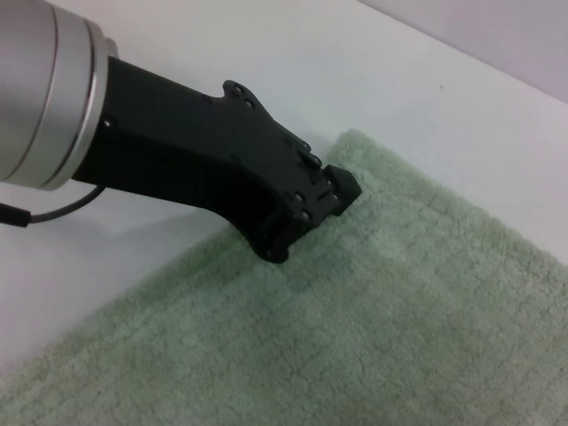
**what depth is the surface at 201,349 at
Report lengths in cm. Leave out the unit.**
23

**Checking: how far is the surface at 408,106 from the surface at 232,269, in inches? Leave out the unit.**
6

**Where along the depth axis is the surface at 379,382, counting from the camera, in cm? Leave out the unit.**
22

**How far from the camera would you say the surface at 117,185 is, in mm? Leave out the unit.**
193

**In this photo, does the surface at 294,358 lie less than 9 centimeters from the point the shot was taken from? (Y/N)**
N

